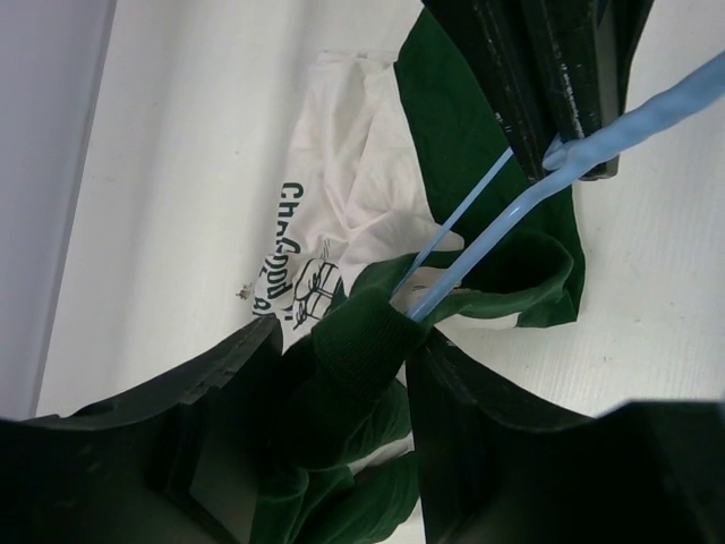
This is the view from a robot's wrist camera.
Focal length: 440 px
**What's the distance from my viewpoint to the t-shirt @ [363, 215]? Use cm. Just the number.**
35

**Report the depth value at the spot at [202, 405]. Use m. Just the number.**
0.08

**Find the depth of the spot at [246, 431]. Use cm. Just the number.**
11

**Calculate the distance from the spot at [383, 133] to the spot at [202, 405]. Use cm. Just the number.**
32

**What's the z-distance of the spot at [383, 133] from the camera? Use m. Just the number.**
0.36

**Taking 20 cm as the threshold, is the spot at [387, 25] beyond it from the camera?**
Yes

